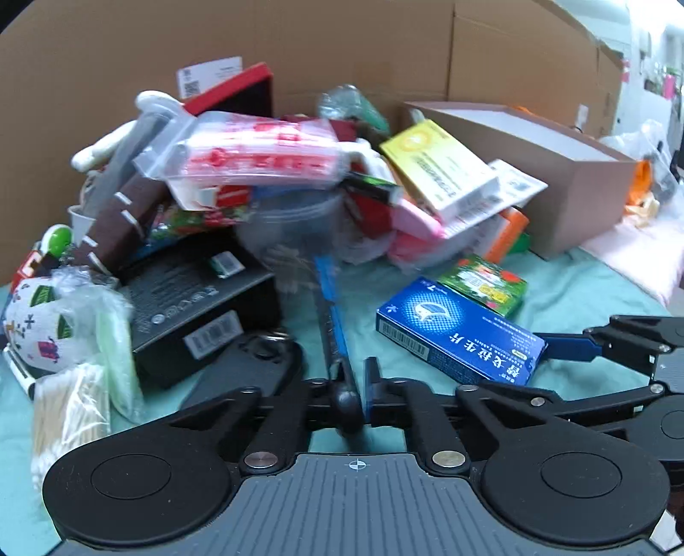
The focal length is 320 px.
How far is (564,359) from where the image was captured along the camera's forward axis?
0.590ft

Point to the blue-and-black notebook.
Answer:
(331,308)

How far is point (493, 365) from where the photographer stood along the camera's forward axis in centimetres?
17.6

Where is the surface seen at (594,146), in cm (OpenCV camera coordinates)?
(40.4, -24.2, 38.5)

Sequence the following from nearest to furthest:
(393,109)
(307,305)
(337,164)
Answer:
(337,164) < (307,305) < (393,109)

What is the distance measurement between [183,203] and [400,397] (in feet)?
0.522

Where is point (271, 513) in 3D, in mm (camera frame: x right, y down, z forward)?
(-15, 39, 45)

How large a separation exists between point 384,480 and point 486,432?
32 millimetres

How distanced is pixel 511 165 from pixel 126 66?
46.3 centimetres

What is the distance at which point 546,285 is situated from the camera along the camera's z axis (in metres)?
0.270

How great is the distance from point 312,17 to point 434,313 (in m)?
0.399

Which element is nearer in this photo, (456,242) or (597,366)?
(597,366)

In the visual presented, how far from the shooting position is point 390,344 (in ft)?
0.704

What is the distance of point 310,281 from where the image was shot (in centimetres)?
25.3

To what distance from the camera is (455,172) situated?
266 millimetres

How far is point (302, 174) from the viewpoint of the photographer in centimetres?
18.1

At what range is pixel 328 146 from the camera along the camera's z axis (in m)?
0.182

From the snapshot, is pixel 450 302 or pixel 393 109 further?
pixel 393 109
